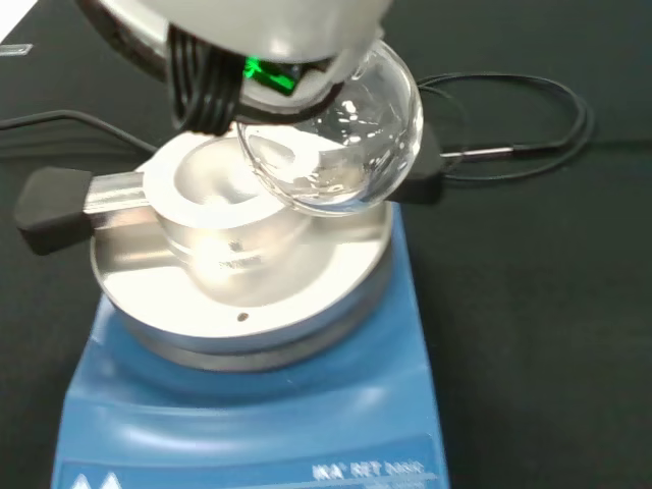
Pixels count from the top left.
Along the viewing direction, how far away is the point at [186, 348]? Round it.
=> 10 in
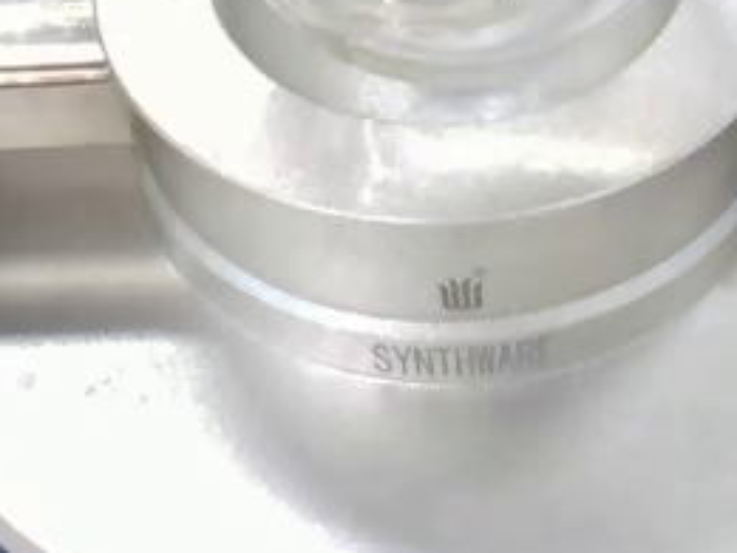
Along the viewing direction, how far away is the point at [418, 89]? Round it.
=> 7 in
